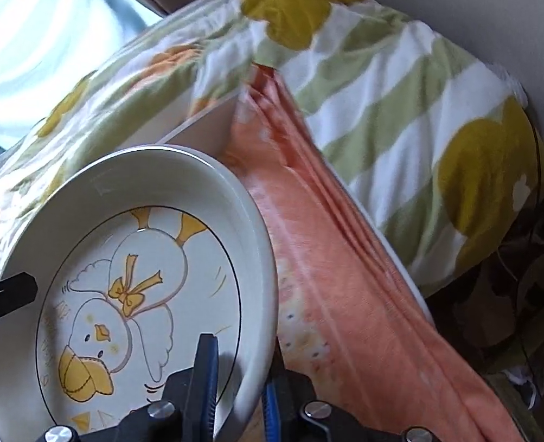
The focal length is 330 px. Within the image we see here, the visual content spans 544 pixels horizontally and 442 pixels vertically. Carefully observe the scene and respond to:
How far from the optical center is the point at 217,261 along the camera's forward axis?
140 mm

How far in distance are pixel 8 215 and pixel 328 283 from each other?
40.03 inches

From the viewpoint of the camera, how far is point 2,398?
11.1 centimetres

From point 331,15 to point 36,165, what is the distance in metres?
0.893

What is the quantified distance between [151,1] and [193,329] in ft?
4.282

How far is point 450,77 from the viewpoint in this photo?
0.395 m

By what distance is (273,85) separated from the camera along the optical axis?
0.187m

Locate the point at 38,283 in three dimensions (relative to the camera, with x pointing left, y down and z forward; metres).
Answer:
(0.140, 0.035, 0.163)

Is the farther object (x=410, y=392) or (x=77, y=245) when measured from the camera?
(x=77, y=245)

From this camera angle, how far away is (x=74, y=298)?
0.516ft

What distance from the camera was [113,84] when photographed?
31.22 inches

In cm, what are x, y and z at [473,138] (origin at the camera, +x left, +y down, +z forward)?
(-25.5, -11.0, 35.8)

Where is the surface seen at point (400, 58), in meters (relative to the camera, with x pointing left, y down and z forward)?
(-0.204, -0.257, 0.450)

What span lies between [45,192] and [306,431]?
90.8cm

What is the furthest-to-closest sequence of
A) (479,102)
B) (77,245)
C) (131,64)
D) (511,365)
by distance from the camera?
(131,64)
(511,365)
(479,102)
(77,245)

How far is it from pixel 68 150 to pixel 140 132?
0.365 m

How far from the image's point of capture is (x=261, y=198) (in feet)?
0.734

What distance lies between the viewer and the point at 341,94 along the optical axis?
0.474 m

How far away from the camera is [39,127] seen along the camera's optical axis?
93.8 cm

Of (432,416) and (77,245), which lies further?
(77,245)

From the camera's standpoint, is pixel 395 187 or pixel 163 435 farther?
pixel 395 187

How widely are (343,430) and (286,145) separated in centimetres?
14.5

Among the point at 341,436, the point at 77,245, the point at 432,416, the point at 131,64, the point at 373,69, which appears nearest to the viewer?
the point at 341,436
